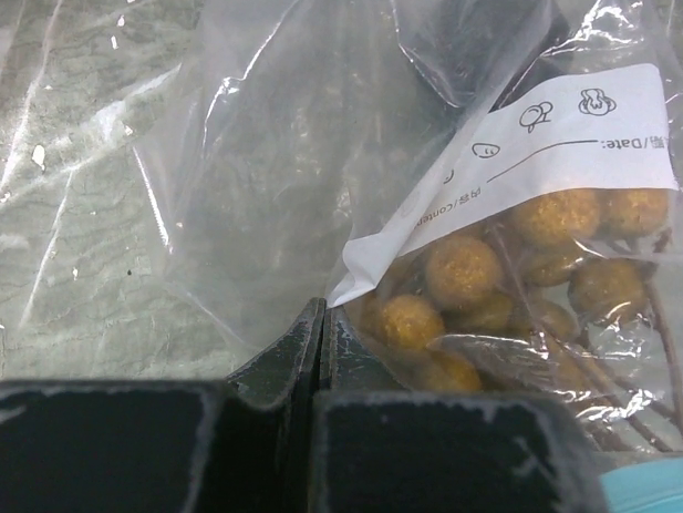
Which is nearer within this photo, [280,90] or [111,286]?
[111,286]

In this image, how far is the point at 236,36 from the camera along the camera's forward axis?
0.599ft

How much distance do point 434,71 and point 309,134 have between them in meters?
0.068

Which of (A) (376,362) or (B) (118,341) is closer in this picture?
(A) (376,362)

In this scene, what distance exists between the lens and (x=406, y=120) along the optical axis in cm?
19.9

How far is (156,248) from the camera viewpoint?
0.169 metres

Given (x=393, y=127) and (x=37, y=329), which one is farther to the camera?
(x=393, y=127)

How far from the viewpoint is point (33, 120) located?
158 mm

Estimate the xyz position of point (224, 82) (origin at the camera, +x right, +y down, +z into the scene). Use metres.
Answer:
(-0.049, -0.072, 0.180)

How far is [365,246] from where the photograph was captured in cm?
14.9

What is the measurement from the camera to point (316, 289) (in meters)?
0.184

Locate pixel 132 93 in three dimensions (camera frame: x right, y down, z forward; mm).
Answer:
(-82, -64, 169)

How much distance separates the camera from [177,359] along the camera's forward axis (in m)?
0.169

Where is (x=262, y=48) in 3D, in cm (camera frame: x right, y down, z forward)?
(-3.4, -8.9, 18.6)

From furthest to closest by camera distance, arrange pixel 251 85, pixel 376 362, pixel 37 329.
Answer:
pixel 251 85, pixel 37 329, pixel 376 362

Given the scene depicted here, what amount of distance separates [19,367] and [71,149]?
81 millimetres

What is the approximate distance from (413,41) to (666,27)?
0.179m

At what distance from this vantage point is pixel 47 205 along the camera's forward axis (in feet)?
0.519

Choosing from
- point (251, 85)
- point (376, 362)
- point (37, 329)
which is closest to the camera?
point (376, 362)

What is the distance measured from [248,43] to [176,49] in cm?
2.9

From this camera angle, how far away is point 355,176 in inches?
7.56

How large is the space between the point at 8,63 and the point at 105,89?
0.032 meters
